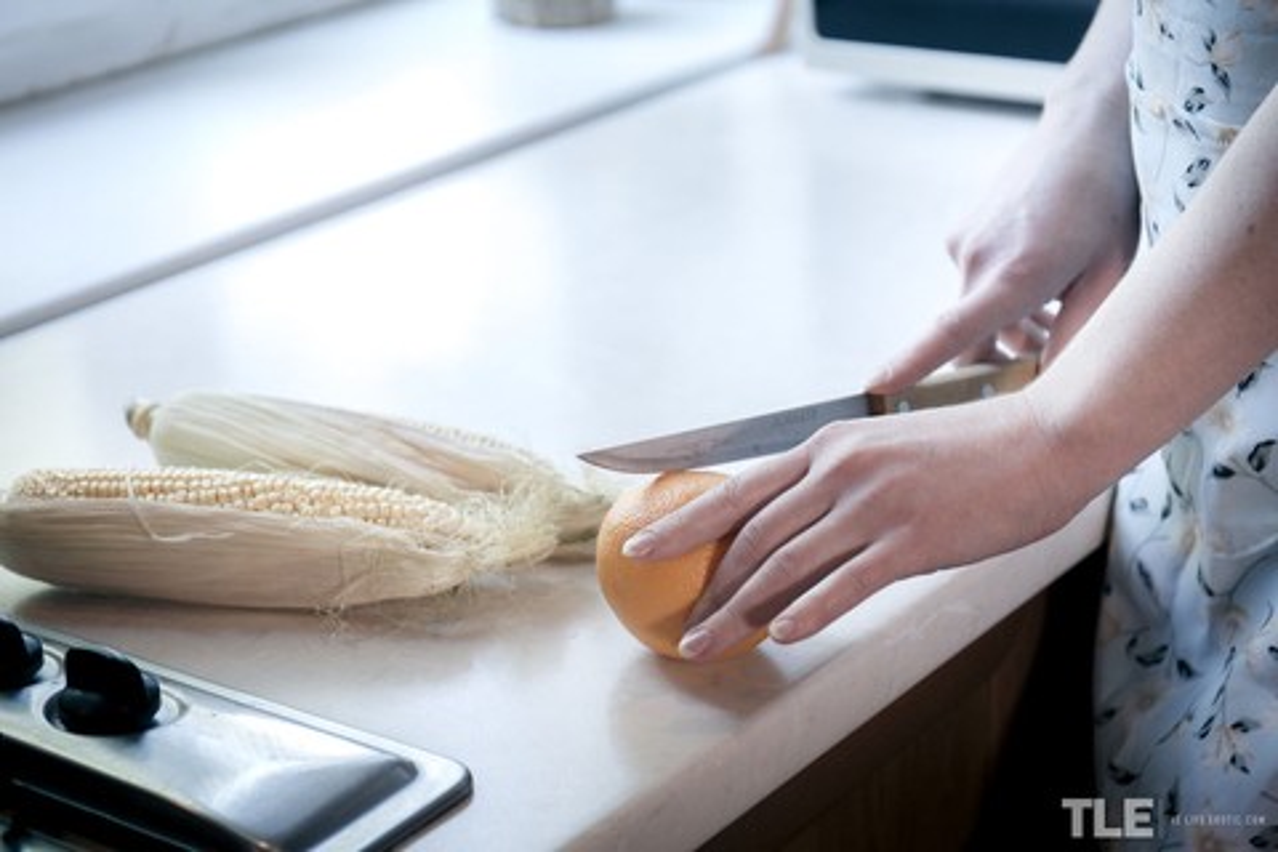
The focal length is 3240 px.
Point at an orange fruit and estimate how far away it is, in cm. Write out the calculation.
Location: (658, 579)
Edges: (656, 477), (664, 656)
Size in the image = sqrt((664 - 656)^2 + (656 - 477)^2) = 179 px
Real size: about 7.2 cm
Distance = focal length * real size / size in the image = 3240 * 7.2 / 179 = 130.3 cm
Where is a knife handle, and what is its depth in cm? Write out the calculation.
Location: (959, 387)
Edges: (871, 406), (1037, 368)
Size in the image = sqrt((1037 - 871)^2 + (406 - 368)^2) = 170 px
Real size: about 7.8 cm
Distance = focal length * real size / size in the image = 3240 * 7.8 / 170 = 148.7 cm
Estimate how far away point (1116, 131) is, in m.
1.576
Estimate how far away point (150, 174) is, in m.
1.926
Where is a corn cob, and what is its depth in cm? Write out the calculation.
Location: (360, 451)
Edges: (126, 414), (611, 499)
Size in the image = sqrt((611 - 126)^2 + (499 - 414)^2) = 492 px
Real size: about 21.7 cm
Distance = focal length * real size / size in the image = 3240 * 21.7 / 492 = 142.9 cm
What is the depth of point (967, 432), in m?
1.310
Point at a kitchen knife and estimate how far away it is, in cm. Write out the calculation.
Location: (808, 419)
Edges: (579, 456), (1037, 371)
Size in the image = sqrt((1037 - 579)^2 + (456 - 371)^2) = 466 px
Real size: about 20.0 cm
Distance = focal length * real size / size in the image = 3240 * 20.0 / 466 = 139.1 cm
